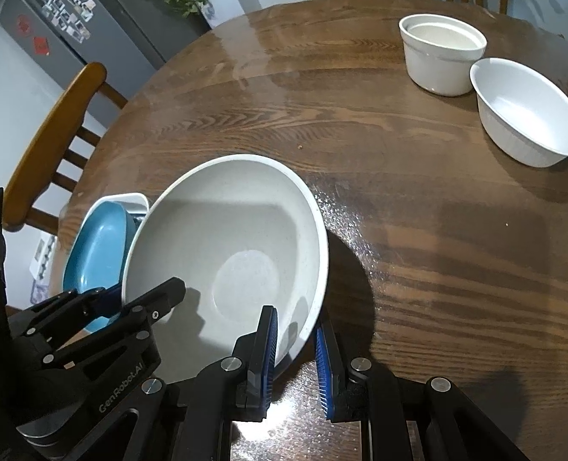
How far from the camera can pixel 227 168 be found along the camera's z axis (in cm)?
15.2

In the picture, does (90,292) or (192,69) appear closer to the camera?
(90,292)

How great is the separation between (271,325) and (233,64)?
35.6 centimetres

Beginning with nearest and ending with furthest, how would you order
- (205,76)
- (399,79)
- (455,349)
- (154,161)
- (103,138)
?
(455,349) → (399,79) → (154,161) → (205,76) → (103,138)

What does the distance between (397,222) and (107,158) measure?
16.33 inches

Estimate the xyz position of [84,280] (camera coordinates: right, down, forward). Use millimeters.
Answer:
(-220, 51, 225)

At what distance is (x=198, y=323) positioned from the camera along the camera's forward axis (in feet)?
0.535

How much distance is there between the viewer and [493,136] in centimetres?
14.2

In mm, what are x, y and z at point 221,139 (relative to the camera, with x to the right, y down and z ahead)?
(-62, -91, 246)

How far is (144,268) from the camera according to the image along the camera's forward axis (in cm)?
16.1

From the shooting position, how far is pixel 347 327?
0.140 meters

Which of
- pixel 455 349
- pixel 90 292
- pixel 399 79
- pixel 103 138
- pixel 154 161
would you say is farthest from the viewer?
pixel 103 138

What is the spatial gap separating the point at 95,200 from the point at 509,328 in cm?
45.9

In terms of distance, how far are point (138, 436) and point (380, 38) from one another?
38.5cm

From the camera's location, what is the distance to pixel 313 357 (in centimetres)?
14.0

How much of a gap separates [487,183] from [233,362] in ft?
0.616

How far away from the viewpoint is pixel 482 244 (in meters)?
0.130

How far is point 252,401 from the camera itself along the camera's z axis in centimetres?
6.4

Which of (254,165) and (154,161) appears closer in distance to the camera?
(254,165)

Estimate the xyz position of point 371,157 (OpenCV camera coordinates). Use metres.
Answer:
(0.064, -0.054, 0.181)

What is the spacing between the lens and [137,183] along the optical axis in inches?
10.68

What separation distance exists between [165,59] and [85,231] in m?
1.040

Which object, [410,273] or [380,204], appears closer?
[410,273]
